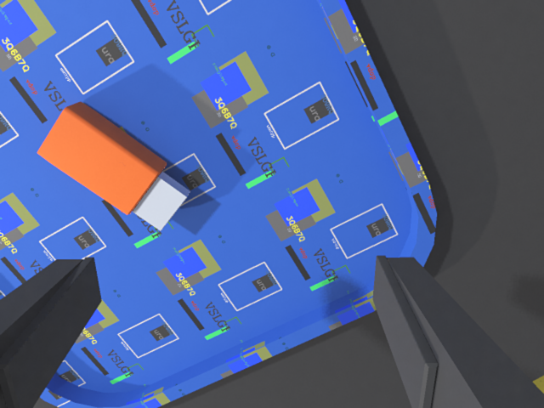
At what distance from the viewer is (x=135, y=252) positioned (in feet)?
0.647

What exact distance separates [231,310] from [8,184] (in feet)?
0.364

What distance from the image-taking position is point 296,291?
0.204 metres

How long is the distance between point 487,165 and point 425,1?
70mm

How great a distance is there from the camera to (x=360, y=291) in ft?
0.658

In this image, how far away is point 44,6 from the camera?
0.160 m

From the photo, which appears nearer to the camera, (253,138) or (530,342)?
(253,138)

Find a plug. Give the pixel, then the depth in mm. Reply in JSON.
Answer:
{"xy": [112, 165], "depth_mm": 166}

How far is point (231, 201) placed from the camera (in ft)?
0.615

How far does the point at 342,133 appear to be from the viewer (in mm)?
176

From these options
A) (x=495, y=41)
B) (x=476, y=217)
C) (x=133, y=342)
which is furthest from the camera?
(x=133, y=342)

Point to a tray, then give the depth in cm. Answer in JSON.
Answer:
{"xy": [243, 164], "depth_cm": 18.1}

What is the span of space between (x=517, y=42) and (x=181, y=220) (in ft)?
0.490

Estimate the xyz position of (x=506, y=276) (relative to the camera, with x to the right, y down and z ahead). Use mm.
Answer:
(107, 33, 203)

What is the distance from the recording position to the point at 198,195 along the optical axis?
187mm

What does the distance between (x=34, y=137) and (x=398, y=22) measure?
0.148 m

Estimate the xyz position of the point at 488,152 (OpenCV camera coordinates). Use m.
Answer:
(0.089, -0.021, 0.181)

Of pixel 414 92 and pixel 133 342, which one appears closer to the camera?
pixel 414 92

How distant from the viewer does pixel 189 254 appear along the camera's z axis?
19.7cm
